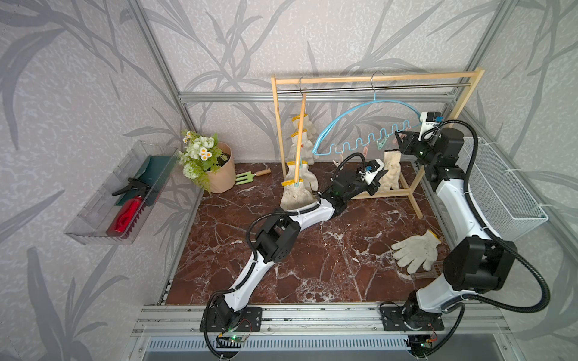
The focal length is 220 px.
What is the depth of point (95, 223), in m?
0.606
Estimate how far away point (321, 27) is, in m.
0.784
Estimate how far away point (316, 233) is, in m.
0.956
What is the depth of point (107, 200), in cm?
64.3
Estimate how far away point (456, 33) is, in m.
0.797
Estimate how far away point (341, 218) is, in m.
1.007
